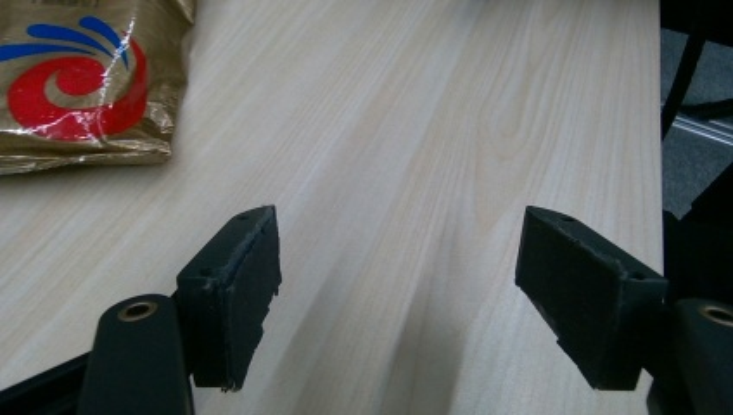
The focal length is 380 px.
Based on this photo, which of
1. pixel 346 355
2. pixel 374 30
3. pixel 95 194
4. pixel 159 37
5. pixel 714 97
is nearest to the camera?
pixel 346 355

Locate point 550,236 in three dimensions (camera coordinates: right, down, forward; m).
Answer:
(0.041, 0.006, 0.083)

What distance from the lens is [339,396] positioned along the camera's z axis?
4.49 inches

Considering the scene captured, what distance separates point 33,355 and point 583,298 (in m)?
0.151

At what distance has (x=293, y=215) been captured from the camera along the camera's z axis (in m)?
0.145

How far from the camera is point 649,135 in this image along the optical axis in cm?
18.3

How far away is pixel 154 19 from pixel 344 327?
0.155m

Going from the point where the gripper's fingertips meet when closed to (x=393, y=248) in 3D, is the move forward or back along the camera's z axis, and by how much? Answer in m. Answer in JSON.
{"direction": "forward", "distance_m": 0.027}

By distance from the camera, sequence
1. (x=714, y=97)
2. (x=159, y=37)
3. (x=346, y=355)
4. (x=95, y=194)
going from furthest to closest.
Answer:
1. (x=714, y=97)
2. (x=159, y=37)
3. (x=95, y=194)
4. (x=346, y=355)

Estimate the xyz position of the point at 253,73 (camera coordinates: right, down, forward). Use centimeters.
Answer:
(-5.6, -6.6, 18.3)

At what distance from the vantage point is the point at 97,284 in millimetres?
125

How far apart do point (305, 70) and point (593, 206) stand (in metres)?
0.147

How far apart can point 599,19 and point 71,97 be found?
28.1 centimetres

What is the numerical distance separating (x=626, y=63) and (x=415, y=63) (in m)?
0.123

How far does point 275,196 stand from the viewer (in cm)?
14.8

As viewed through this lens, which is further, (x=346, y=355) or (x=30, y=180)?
(x=30, y=180)

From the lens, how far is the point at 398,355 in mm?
121

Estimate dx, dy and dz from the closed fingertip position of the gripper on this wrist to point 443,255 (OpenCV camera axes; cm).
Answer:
(1.9, 1.0, 2.8)

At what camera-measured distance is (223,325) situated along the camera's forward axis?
6.7 centimetres

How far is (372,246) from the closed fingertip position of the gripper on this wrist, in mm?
29

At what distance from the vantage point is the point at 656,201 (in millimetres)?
162

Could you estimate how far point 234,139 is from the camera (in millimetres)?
161

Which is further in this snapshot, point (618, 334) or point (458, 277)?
point (458, 277)

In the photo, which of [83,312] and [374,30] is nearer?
[83,312]

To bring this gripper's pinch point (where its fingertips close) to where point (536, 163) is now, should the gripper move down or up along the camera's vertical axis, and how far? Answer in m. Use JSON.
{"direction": "up", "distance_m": 0.027}

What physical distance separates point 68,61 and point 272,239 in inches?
4.82

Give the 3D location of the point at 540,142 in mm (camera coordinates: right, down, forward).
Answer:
(81, -30, 174)
